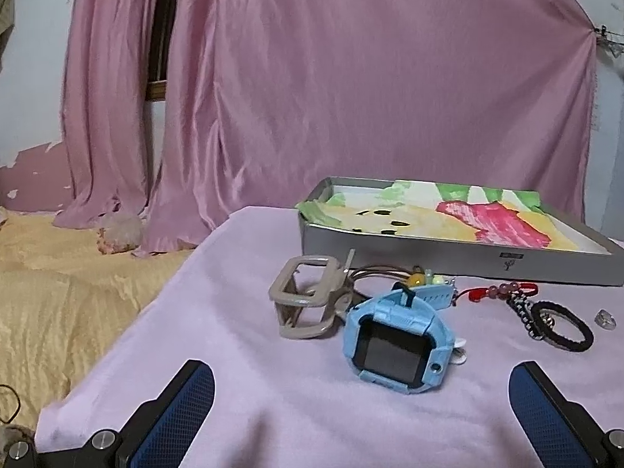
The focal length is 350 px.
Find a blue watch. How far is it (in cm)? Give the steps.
Position in the image: (397, 344)
Opposite edges: (344, 338), (454, 338)
Apparent size = 454 - 344 = 110 px
True size: about 5.5 cm
Distance = focal length * true size / apparent size = 350 * 5.5 / 110 = 17.5 cm
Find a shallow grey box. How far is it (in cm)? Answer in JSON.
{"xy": [605, 264], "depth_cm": 29.8}
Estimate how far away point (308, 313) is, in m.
0.23
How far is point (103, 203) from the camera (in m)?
1.30
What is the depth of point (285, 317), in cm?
21.3
